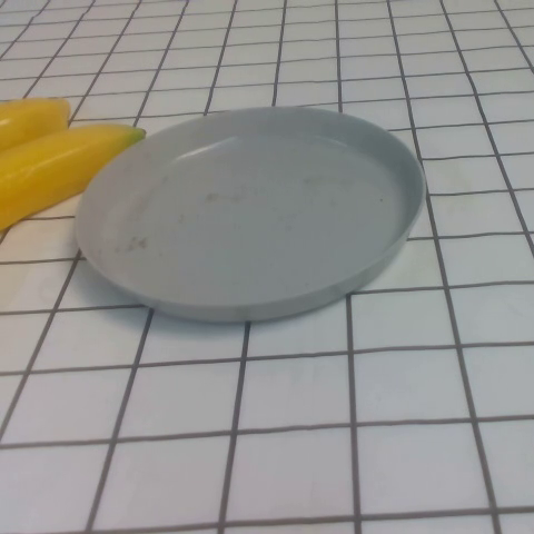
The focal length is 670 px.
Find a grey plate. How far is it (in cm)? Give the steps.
Pixel: (250, 206)
Edge pixels: (74, 225), (422, 205)
Size in the image = sqrt((422 - 74)^2 + (225 - 205)^2) = 349 px
Physical size ≈ 18.7 cm
Distance from the camera = focal length * physical size / size in the image = 670 * 18.7 / 349 = 35.9 cm
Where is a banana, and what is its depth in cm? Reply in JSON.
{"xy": [67, 164], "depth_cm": 39.3}
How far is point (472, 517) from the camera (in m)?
0.240
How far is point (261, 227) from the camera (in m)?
0.378
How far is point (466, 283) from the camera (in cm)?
33.6
